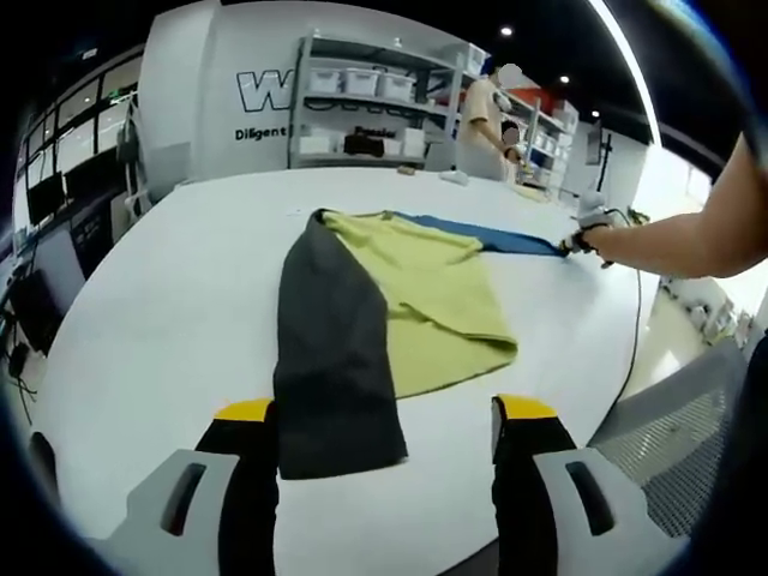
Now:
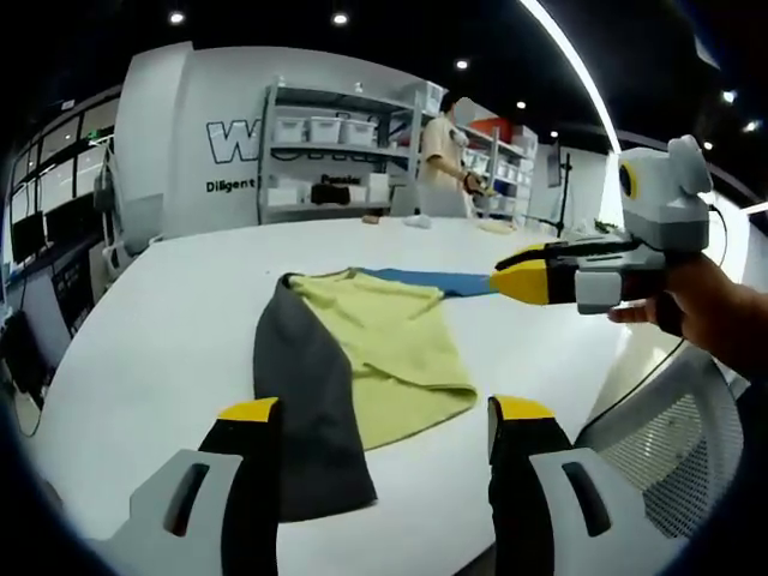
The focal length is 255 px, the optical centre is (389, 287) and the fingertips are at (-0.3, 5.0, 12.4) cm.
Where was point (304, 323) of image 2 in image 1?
[337, 258]
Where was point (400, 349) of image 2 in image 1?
[438, 293]
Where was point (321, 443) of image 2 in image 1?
[349, 387]
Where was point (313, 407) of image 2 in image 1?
[343, 346]
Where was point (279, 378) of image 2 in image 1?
[307, 313]
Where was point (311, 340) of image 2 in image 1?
[344, 276]
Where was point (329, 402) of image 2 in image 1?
[360, 342]
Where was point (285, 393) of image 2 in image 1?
[312, 329]
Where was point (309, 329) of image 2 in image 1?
[342, 265]
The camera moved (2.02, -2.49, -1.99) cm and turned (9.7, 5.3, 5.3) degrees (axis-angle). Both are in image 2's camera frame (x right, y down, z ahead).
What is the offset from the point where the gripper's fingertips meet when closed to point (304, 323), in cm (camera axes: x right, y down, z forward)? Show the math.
In image 1: (337, 258)
Lens distortion: too large to triangulate
Depth ~ 33.2 cm
Right of the camera ~ -11.7 cm
Down from the camera ~ 4.9 cm
Offset = (right, down, depth) - fingertips = (-11.7, 4.9, 33.2) - (-0.3, 5.0, 12.4) = (-11.4, -0.1, 20.8) cm
Would the fingertips close on that exact spot? no
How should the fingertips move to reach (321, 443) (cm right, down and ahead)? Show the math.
In image 1: (349, 387)
Lens distortion: too large to triangulate
Depth ~ 18.1 cm
Right of the camera ~ -5.8 cm
Down from the camera ~ 13.2 cm
Offset = (right, down, depth) - fingertips = (-5.8, 13.2, 18.1) - (-0.3, 5.0, 12.4) = (-5.5, 8.2, 5.7) cm
Would the fingertips close on that exact spot? no
